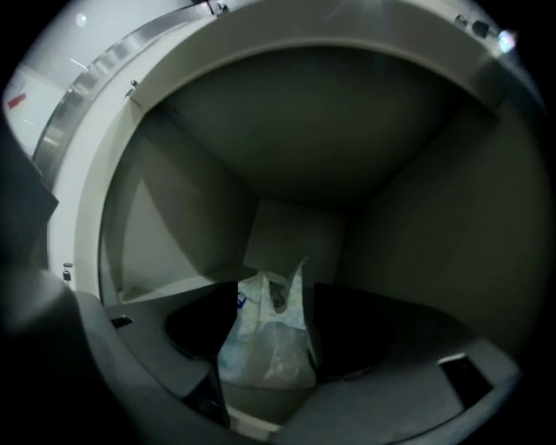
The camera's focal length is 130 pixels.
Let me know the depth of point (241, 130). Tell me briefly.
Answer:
Somewhere near 11.3 cm.
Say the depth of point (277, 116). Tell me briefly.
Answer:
Roughly 8.7 cm.
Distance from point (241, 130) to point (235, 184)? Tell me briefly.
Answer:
Best guess: 18.7 cm.
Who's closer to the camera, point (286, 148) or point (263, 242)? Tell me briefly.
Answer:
Point (286, 148) is closest.
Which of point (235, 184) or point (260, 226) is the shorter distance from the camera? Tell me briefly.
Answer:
Closer: point (235, 184)
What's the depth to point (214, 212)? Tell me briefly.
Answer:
Looks like 24.9 cm.
